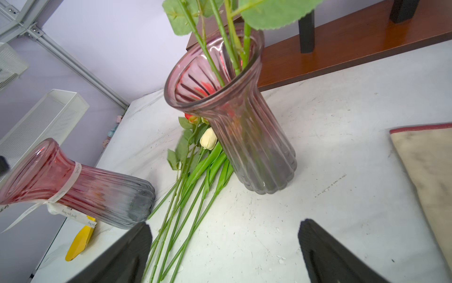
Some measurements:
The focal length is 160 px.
lateral correction for the stem seen at (187,14) (inches; use signs: + is right) = -1.5
the stem seen at (187,14) approach depth from the jaw tips (inches) = 5.0
